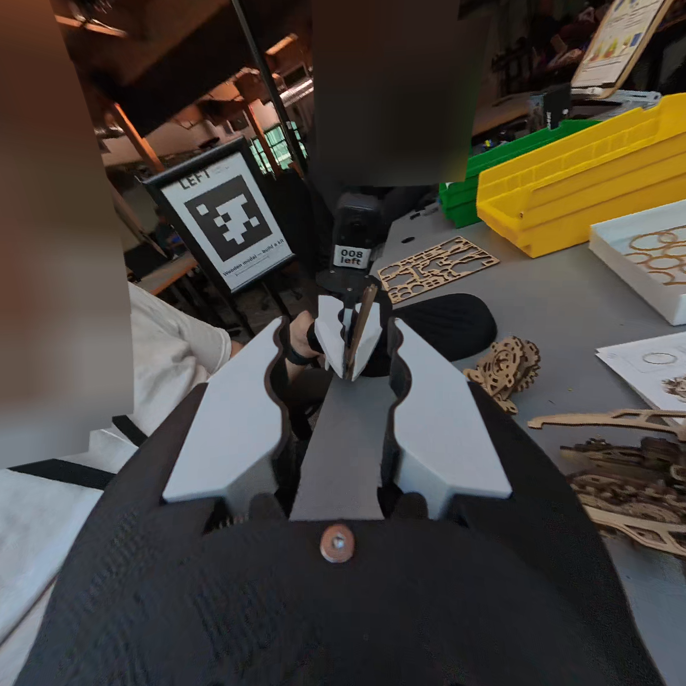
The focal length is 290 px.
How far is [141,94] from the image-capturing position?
4.295 metres

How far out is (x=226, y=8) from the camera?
367.2 centimetres

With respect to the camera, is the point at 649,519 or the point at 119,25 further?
the point at 119,25

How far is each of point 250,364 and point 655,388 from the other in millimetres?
291

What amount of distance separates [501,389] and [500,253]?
330mm

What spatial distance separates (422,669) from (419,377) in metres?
0.066

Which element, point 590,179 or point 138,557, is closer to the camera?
point 138,557

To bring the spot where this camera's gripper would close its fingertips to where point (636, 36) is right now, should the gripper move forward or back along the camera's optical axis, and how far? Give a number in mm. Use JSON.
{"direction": "forward", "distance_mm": 569}

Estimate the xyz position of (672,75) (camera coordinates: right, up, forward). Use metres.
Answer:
(3.018, 2.448, 2.638)

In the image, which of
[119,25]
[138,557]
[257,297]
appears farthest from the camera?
[119,25]

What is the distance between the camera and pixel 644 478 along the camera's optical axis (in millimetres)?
167

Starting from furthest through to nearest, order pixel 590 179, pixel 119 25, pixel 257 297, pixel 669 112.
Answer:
pixel 119 25
pixel 257 297
pixel 669 112
pixel 590 179

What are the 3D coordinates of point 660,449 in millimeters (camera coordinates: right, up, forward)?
(168, -56, 153)

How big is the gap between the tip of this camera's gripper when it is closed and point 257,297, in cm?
324.5

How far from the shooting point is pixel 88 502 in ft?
0.829

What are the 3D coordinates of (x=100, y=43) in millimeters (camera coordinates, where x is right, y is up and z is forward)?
(-3125, 3857, 3710)

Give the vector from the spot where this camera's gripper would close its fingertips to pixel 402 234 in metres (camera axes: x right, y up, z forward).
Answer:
(0.166, 0.284, 0.637)

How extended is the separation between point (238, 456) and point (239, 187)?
77.6 cm

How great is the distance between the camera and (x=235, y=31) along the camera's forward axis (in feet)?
12.500

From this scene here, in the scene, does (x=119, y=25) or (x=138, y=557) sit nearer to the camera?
(x=138, y=557)

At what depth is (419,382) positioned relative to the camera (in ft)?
0.301

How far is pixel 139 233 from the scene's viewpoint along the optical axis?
13.655ft

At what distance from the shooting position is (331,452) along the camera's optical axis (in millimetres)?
298

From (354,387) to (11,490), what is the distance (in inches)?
12.43

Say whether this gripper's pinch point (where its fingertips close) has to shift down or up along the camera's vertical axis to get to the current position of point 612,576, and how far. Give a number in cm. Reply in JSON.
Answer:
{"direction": "down", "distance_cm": 5.3}

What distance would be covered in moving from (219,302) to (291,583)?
3.461 metres

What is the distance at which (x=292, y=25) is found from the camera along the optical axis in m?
3.915
